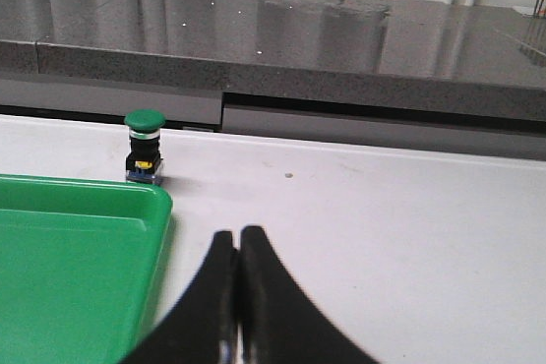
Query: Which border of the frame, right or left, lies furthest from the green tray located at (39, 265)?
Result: right
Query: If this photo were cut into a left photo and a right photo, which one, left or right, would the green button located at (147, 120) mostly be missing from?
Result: right
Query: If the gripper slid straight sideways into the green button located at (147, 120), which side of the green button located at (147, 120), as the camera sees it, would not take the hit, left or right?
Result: left
